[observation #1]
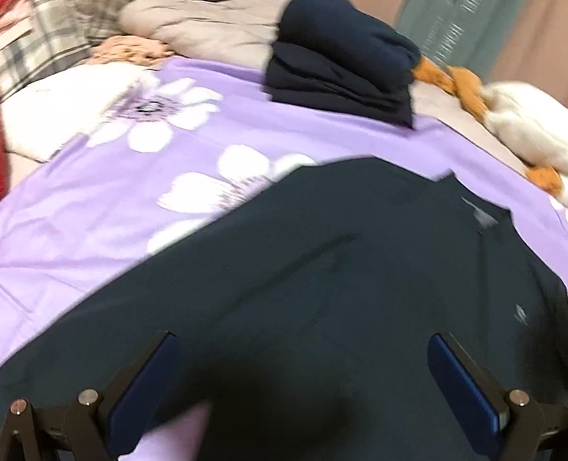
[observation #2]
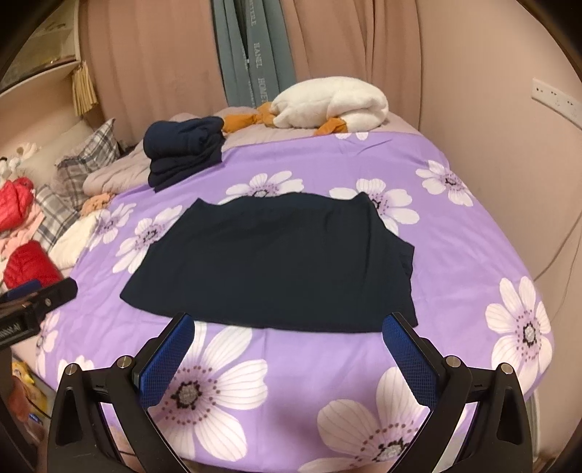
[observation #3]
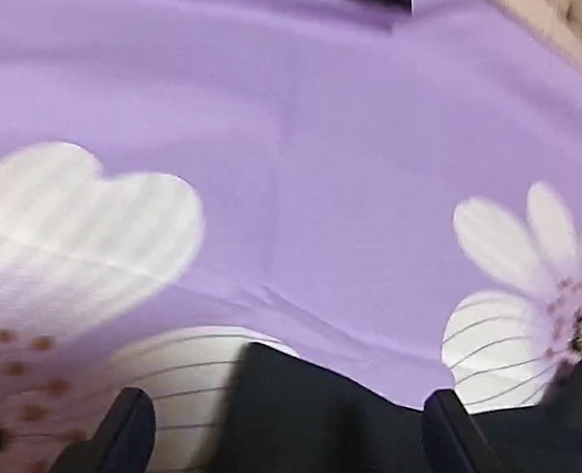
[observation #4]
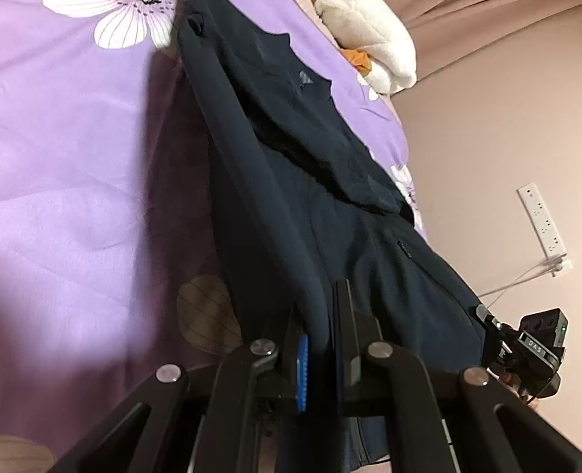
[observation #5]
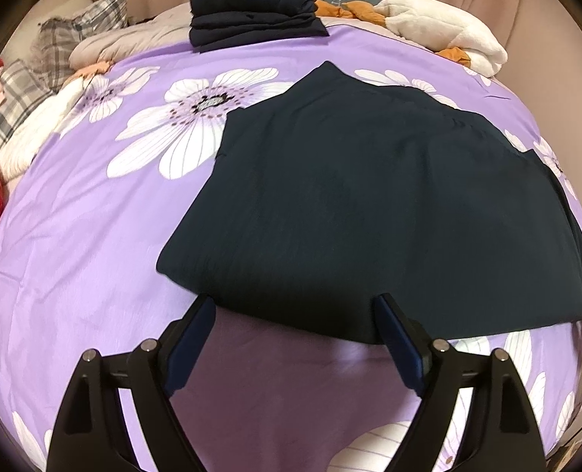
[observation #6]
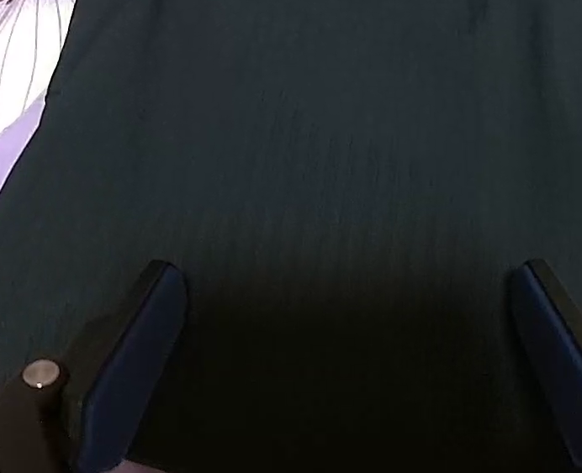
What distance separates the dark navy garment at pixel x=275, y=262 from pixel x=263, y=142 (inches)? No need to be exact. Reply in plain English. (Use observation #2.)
Between the dark navy garment at pixel x=275, y=262 and pixel x=263, y=142, the distance is 22 in.

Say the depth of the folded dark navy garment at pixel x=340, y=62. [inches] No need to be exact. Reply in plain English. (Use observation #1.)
In camera coordinates, the folded dark navy garment at pixel x=340, y=62 has a depth of 20 in.

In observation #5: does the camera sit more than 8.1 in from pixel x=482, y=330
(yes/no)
No.

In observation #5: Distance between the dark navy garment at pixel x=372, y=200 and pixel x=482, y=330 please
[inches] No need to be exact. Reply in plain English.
The Euclidean distance from the dark navy garment at pixel x=372, y=200 to pixel x=482, y=330 measures 5 in.

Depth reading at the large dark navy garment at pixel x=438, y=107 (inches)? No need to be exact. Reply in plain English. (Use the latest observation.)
The large dark navy garment at pixel x=438, y=107 lies at roughly 5 in from the camera.

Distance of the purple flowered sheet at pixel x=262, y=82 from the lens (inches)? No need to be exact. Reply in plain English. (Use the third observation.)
The purple flowered sheet at pixel x=262, y=82 appears at a camera distance of 10 in.

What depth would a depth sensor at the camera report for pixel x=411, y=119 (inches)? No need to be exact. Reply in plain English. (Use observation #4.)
The depth of pixel x=411, y=119 is 61 in.

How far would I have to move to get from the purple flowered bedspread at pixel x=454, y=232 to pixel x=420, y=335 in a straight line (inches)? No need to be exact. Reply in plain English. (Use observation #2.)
The Euclidean distance from the purple flowered bedspread at pixel x=454, y=232 to pixel x=420, y=335 measures 11 in.

